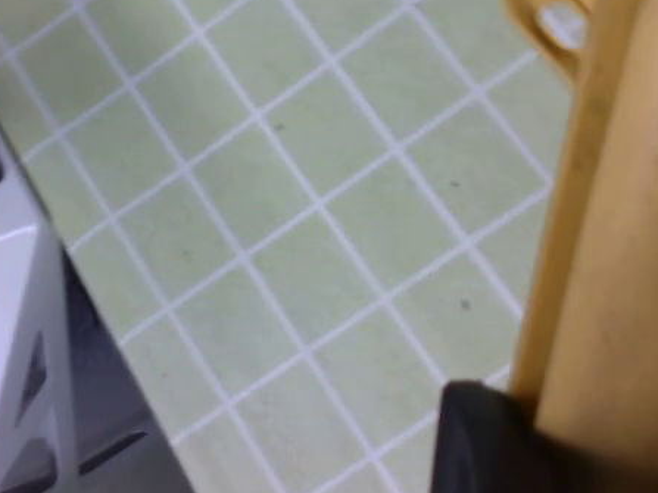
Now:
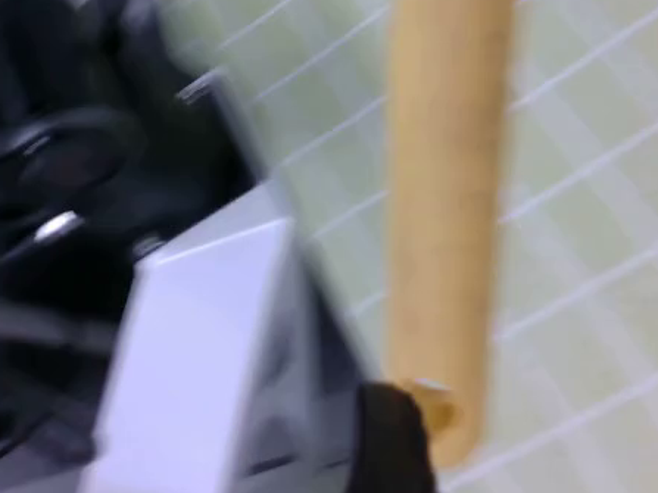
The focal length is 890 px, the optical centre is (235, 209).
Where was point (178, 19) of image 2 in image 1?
out of view
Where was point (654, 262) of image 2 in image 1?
[477, 254]
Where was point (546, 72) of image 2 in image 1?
[348, 34]
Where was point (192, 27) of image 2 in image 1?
out of view
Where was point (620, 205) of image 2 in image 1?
[437, 189]
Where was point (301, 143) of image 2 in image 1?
[60, 120]
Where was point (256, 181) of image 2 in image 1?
[6, 171]
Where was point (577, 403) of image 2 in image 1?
[403, 419]
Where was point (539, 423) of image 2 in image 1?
[363, 444]
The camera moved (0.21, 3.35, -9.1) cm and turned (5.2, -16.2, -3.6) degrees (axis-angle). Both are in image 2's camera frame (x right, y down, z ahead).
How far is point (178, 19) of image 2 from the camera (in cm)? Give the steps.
Same point in image 1: out of view, so can't triangulate
Estimated depth ≈ 58.4 cm
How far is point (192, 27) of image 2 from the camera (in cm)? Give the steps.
Same point in image 1: out of view, so can't triangulate
Estimated depth ≈ 57.6 cm
